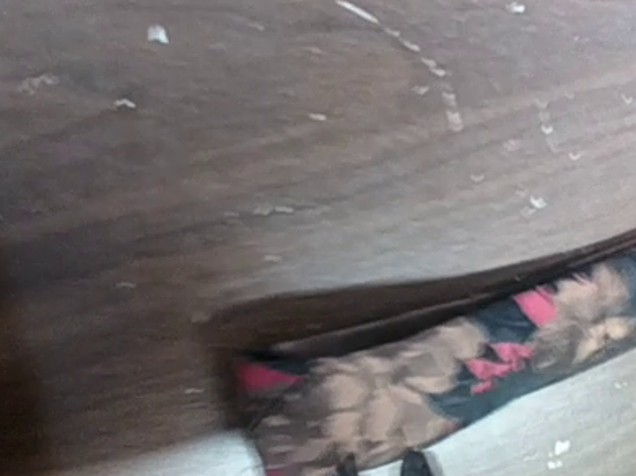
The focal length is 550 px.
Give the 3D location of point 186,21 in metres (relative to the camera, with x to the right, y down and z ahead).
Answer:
(-0.038, -0.060, 0.144)

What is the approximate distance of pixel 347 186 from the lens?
15.7 centimetres

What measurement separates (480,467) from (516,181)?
0.098 metres

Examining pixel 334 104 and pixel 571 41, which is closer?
pixel 334 104

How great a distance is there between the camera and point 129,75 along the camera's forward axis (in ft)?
0.461

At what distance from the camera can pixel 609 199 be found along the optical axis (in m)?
0.183

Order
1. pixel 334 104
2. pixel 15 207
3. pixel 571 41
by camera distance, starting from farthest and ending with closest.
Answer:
1. pixel 571 41
2. pixel 334 104
3. pixel 15 207

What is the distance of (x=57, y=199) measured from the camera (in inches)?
5.36

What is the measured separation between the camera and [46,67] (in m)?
0.134

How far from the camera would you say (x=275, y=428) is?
0.442 feet

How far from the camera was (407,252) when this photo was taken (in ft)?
0.530

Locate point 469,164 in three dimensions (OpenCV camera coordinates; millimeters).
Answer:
(48, -23, 167)

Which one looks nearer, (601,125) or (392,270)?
(392,270)

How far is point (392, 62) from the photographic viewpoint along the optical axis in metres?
0.160

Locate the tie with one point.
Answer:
[496, 353]

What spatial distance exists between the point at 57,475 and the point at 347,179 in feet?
0.396

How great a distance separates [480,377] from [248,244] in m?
0.078

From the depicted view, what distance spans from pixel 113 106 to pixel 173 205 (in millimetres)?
32
